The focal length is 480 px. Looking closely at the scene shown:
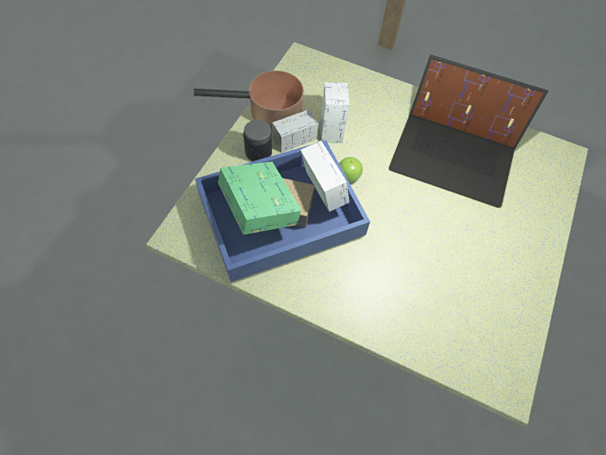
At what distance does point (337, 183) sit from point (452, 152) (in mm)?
479

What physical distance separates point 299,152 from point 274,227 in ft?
0.899

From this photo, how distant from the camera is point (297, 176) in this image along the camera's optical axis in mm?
1458

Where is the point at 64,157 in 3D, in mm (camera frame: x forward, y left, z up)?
(2615, 1280, 379)

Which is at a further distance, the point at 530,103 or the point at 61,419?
the point at 61,419

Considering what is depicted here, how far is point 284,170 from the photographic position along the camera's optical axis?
57.62 inches

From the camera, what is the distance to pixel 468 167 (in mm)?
1490

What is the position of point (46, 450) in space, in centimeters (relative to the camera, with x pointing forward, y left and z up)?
(191.7, 100.7, -87.5)

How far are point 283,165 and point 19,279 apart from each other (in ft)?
5.122

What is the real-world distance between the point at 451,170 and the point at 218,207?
715mm

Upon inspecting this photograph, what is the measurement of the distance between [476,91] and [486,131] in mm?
141

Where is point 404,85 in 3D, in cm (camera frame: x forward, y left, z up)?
(167.0, -35.0, 49.0)

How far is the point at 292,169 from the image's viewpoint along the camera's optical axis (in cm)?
147.0

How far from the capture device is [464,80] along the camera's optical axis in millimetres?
1441

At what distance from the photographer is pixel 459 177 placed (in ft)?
4.829

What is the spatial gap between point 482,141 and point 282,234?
2.365ft

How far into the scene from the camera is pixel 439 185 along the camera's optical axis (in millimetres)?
1454

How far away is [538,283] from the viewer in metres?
1.321

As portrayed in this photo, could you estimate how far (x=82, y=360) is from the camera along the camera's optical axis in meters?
2.092
